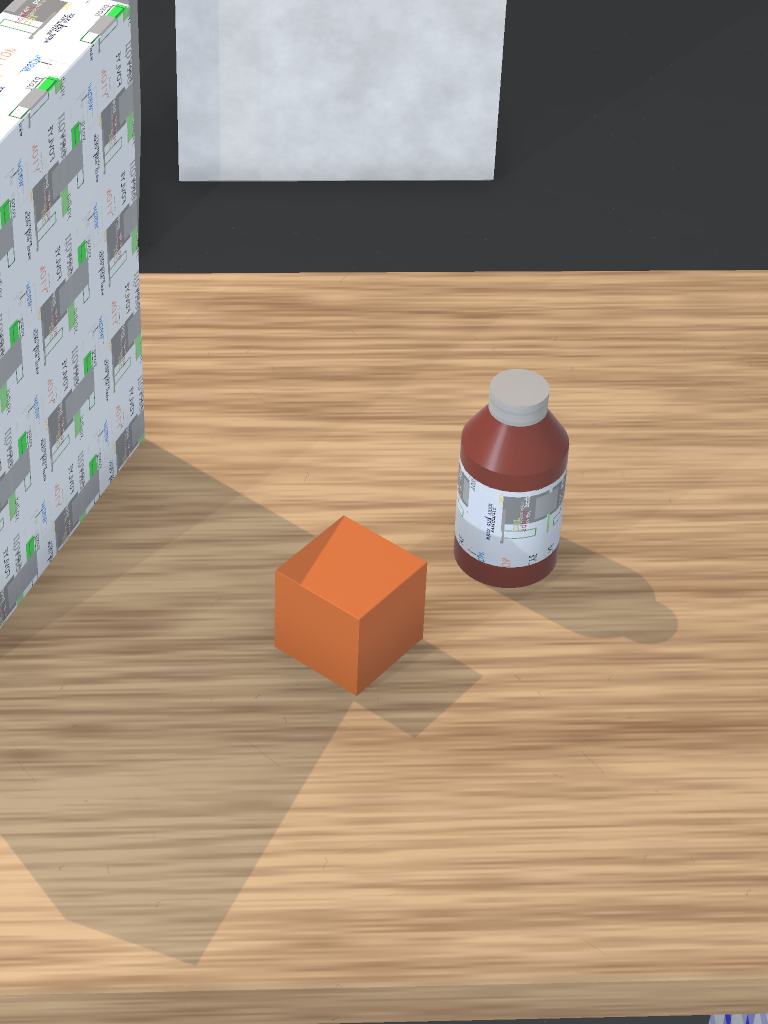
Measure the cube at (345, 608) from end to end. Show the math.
Actual size: about 7.5 cm
Edges: (311, 667), (387, 540)
Apparent size = sqrt((387 - 311)^2 + (667 - 540)^2) = 148 px
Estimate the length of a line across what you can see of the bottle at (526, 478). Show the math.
Actual size: about 5.5 cm
Edges: (458, 473), (565, 482)
Apparent size = sqrt((565 - 458)^2 + (482 - 473)^2) = 107 px
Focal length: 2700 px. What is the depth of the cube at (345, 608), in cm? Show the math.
Depth = focal length * actual size / apparent size = 2700 * 7.5 / 148 = 136.8 cm
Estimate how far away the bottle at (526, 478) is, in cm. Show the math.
Depth = focal length * actual size / apparent size = 2700 * 5.5 / 107 = 138.8 cm
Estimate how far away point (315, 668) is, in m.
1.36
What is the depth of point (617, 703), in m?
1.35
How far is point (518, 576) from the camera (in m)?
1.41
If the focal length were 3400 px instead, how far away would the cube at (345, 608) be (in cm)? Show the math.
Depth = focal length * actual size / apparent size = 3400 * 7.5 / 148 = 172.3 cm
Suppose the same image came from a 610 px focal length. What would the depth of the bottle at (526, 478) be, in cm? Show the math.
Depth = focal length * actual size / apparent size = 610 * 5.5 / 107 = 31.4 cm
